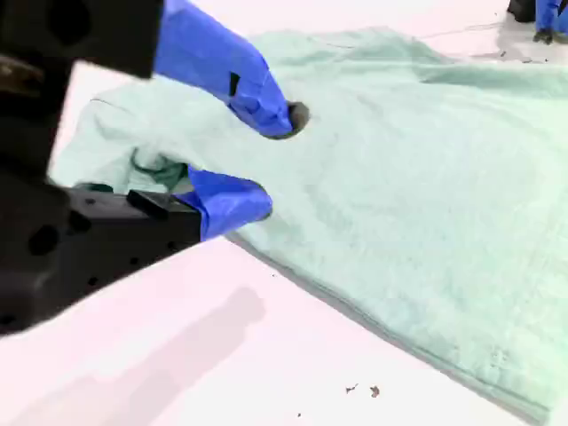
1. How far is the spot at (522, 40) from the spot at (246, 369), in metres?
0.476m
2. Where along the depth axis is the spot at (513, 333), counting from the camera, in metres?
0.138m
3. Judging from the image, how far is the spot at (513, 333) from the spot at (220, 140), in metres?
0.201m
4. How far from the spot at (334, 299) is the spot at (279, 302), in metres?
0.022m
5. Along the viewing direction, how far away is the spot at (374, 289), in metres?
0.155m
6. For this image, determine the depth of the spot at (334, 299). (Unit: metres)
0.154m
7. distance from camera to the spot at (279, 302), in metres?
0.153m
8. 0.1m — is the spot at (220, 140) closer than that to the camera?
no
